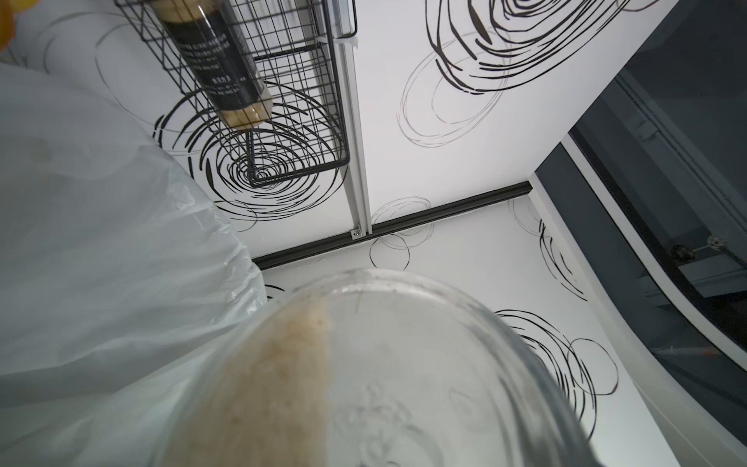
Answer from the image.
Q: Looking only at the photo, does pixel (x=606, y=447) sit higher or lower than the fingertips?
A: Lower.
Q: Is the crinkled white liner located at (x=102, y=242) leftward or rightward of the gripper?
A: Left.
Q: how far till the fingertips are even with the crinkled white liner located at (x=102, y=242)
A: ~67 millimeters.
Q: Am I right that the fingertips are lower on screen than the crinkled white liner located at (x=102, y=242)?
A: Yes.
